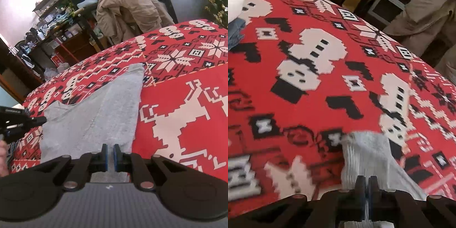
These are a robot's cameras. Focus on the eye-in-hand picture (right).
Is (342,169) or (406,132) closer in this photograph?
(342,169)

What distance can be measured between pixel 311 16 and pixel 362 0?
1138mm

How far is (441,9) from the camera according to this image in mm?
761

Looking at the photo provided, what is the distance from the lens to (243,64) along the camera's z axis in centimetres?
19.7

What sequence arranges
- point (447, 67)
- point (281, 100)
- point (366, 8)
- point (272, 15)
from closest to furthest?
point (281, 100)
point (272, 15)
point (447, 67)
point (366, 8)

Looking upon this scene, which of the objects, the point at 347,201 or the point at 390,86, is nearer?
the point at 347,201

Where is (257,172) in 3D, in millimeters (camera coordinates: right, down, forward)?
(-68, 44, 149)

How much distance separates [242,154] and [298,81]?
0.324ft

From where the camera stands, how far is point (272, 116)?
0.597ft

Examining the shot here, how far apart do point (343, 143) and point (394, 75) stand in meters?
0.171

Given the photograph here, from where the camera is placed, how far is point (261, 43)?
0.736 feet

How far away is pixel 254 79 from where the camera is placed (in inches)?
7.65

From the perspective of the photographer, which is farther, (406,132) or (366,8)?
(366,8)

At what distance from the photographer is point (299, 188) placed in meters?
0.157

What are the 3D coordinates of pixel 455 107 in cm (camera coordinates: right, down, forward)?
(21.6, -1.5, 35.4)

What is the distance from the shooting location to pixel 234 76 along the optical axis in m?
0.185

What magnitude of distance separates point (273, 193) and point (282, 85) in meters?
0.107

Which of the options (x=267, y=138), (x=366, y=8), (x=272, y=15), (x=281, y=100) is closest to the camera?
(x=267, y=138)

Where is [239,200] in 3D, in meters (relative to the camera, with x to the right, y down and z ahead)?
(-0.079, 0.061, 0.130)

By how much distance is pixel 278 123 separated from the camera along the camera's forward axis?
0.594 feet

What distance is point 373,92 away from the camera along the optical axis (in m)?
0.262

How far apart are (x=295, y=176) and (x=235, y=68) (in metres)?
0.126

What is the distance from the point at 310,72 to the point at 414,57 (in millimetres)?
237
